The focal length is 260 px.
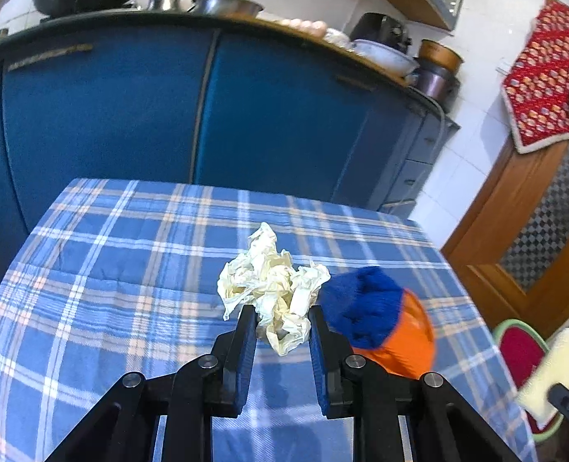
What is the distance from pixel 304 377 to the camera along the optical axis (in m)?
0.164

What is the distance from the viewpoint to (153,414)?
0.188 feet

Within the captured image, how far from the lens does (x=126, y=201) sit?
263 mm

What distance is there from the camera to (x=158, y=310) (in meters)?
0.175

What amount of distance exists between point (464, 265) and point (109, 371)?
1441 mm

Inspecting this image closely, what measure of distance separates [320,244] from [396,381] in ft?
0.756

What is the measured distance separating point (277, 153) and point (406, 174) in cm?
73.5

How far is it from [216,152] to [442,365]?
513 mm

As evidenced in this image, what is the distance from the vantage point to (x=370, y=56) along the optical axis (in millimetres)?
606

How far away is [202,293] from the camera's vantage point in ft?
0.656

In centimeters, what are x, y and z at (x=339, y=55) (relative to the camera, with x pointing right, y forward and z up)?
(12.4, 47.7, 40.5)

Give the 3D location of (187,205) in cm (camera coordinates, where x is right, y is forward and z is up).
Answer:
(-11.4, 28.6, 3.2)

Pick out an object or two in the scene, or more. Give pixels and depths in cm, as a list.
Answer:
- crumpled paper wad [270, 287]: 11.5 cm
- bench [104, 253]: 19.7 cm

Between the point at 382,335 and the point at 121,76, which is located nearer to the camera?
the point at 382,335

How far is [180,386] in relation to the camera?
0.061m

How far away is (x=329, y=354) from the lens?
0.267ft

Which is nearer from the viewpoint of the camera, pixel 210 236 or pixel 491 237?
pixel 210 236

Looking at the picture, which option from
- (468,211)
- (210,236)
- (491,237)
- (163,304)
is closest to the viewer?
(163,304)
